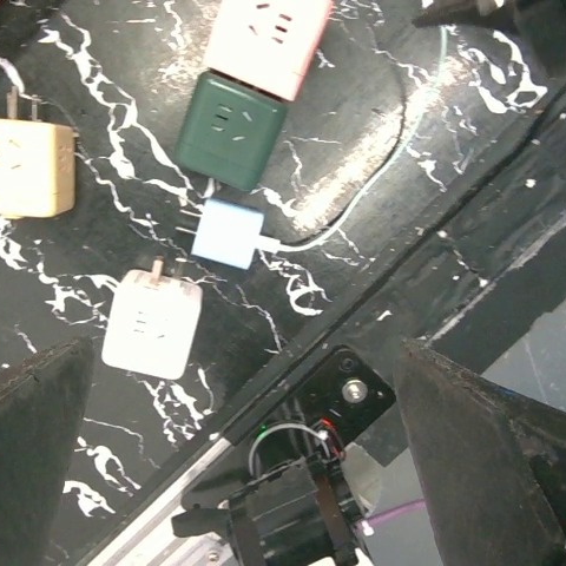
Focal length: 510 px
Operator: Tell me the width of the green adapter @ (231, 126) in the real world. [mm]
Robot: 55 mm wide.
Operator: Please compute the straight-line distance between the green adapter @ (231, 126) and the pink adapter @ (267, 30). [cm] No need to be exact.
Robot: That's roughly 6 cm.
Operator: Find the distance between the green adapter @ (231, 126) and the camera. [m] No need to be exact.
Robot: 0.31 m.
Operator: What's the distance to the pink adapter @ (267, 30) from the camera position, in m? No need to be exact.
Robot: Close to 0.29 m.
